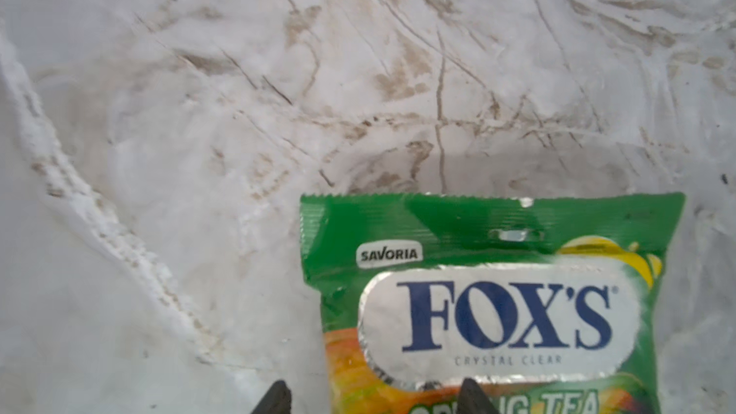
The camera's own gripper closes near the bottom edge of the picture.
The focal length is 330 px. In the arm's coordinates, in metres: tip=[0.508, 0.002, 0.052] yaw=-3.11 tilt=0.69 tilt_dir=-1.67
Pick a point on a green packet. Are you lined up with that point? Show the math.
Green packet: at (505, 292)
Spot straight below the gripper: (371, 397)
Offset right in the image: about 0.038 m
Offset up in the image: about 0.027 m
Image right, in the arm's axes = (cos(yaw), sin(yaw)) = (cos(-3.11), sin(-3.11)) = (-1.000, -0.032)
Image up, in the arm's axes = (-sin(yaw), cos(yaw)) = (0.032, -1.000)
Move = offset right * image right + offset up * image up = 0.038 * (-1.000, -0.032) + 0.027 * (0.032, -1.000) = (-0.037, -0.028) m
Goal = tip + move = (0.508, 0.002) + (-0.037, -0.028) = (0.471, -0.026) m
Length of the move = sqrt((-0.037)^2 + (-0.028)^2) = 0.046 m
Lined up (within 0.02 m)? 0.046 >= 0.02, so no
